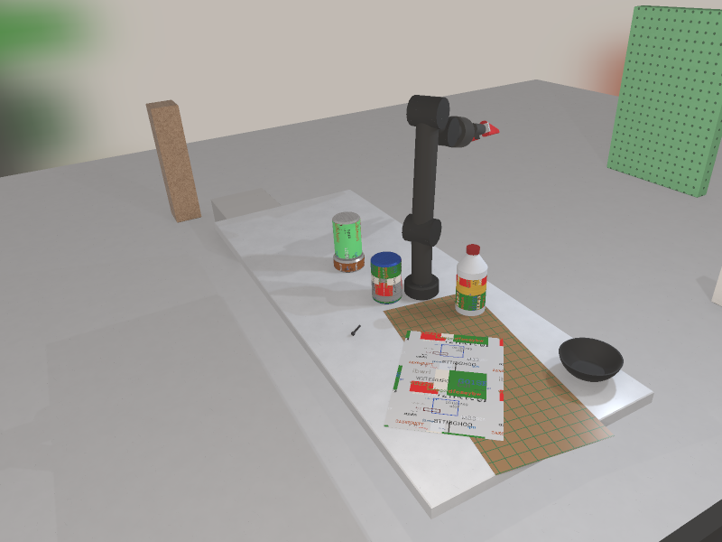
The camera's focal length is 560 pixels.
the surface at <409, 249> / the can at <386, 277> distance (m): 0.3
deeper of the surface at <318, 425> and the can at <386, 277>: surface at <318, 425>
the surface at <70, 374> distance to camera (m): 2.3
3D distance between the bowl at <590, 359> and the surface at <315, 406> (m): 1.1
